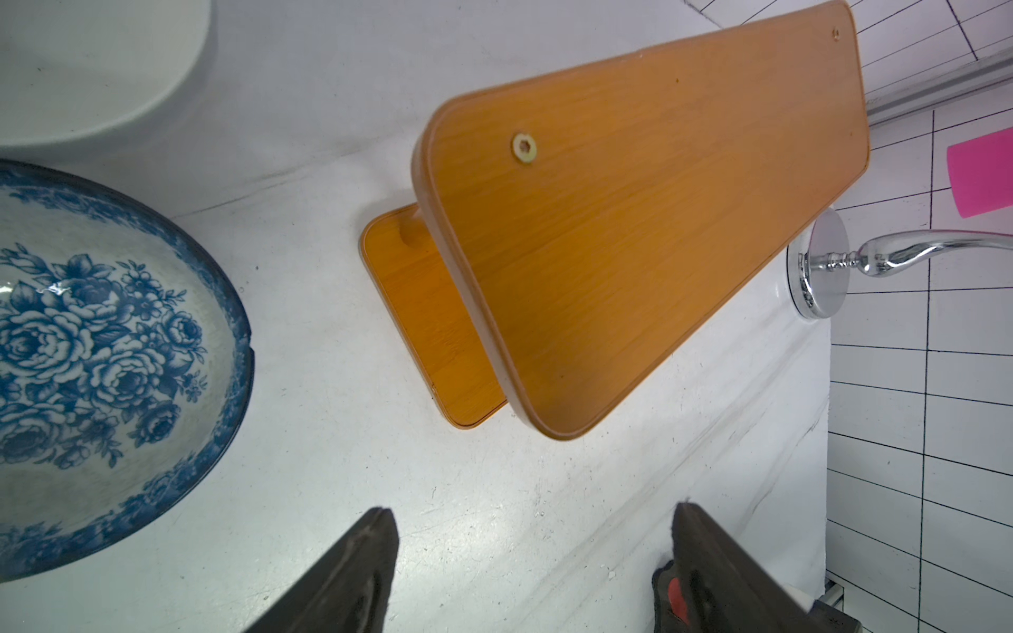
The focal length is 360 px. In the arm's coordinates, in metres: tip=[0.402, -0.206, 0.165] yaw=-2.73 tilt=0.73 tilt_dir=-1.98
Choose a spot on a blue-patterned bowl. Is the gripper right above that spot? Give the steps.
Blue-patterned bowl: pixel (128, 354)
Where the gripper would land: (394, 407)
Gap right in the image ~ -0.112 m
Gap up in the image ~ 0.037 m
Image right, in the arm's axes = (cos(yaw), sin(yaw)) = (cos(-2.73), sin(-2.73)) = (-0.916, -0.400)
Image up, in the arm's axes = (-sin(yaw), cos(yaw)) = (0.400, -0.916)
Move = gap right * image right + gap up * image up = -0.112 * (-0.916, -0.400) + 0.037 * (0.400, -0.916) = (0.117, 0.011) m
Goal = tip + move = (0.402, -0.206) + (0.117, 0.011) = (0.519, -0.195) m
Length of the move = sqrt(0.117**2 + 0.011**2) = 0.118 m
Lined up (within 0.02 m)? 0.118 >= 0.02, so no
